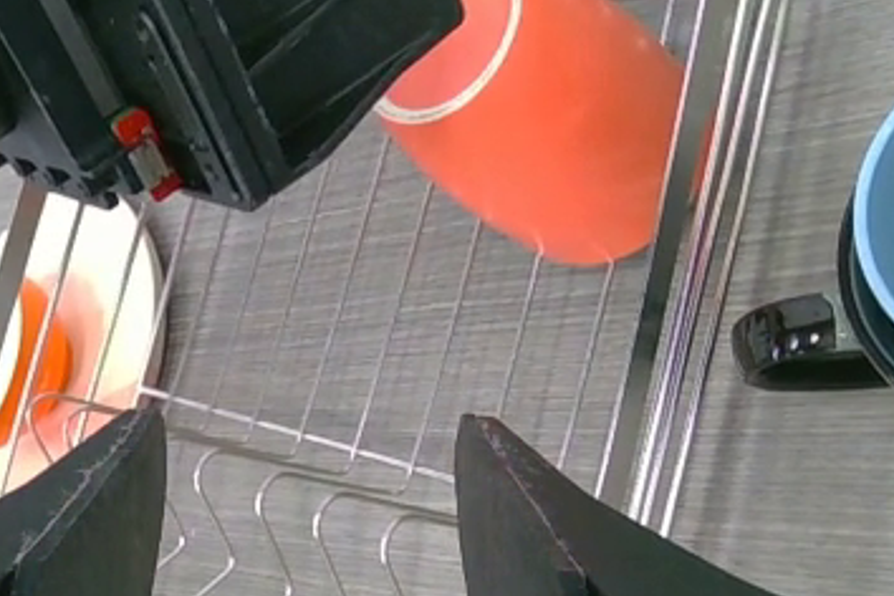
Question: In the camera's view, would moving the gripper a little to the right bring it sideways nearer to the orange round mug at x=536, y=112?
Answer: yes

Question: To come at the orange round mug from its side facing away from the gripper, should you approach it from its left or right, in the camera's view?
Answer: right

